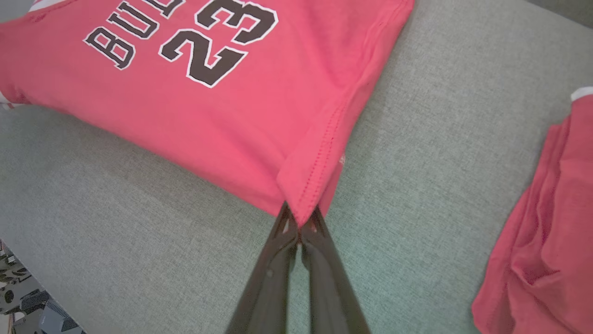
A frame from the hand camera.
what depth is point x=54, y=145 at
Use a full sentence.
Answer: The depth of point x=54, y=145 is 20.9 cm.
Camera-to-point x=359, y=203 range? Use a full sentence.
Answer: The distance from the camera to point x=359, y=203 comes out to 16.3 cm.
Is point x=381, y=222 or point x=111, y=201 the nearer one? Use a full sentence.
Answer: Checking point x=381, y=222 against point x=111, y=201, the one with less depth is point x=381, y=222.
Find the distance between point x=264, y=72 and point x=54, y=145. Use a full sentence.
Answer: Between point x=264, y=72 and point x=54, y=145, the distance is 21.5 cm.
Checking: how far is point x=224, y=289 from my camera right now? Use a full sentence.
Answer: The depth of point x=224, y=289 is 16.4 cm.
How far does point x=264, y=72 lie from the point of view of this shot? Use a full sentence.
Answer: The estimated depth of point x=264, y=72 from the camera is 17.9 cm.
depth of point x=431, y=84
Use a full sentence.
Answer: The scene depth at point x=431, y=84 is 17.7 cm.
